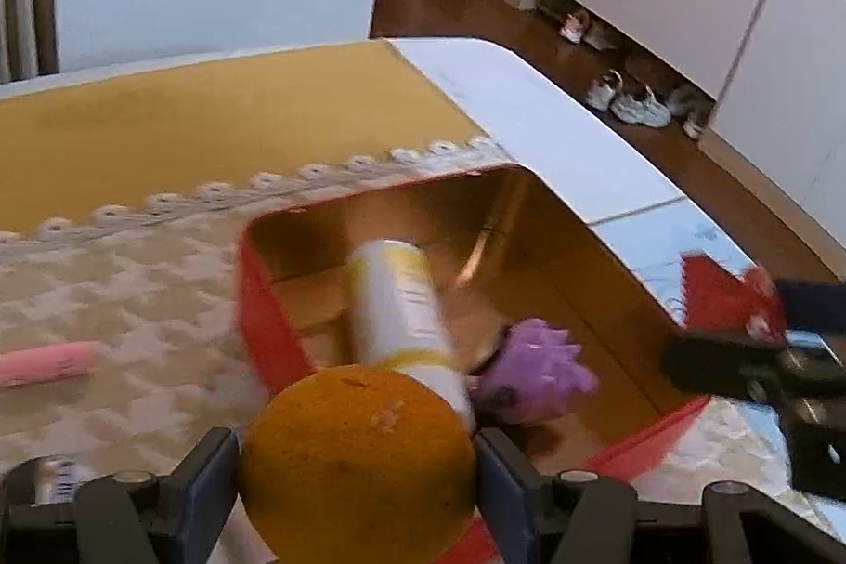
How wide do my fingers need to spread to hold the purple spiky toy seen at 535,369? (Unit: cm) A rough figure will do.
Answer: roughly 5cm
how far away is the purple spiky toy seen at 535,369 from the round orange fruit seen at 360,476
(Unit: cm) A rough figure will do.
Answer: roughly 20cm
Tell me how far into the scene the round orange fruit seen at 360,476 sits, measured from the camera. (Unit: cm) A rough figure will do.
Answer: roughly 13cm
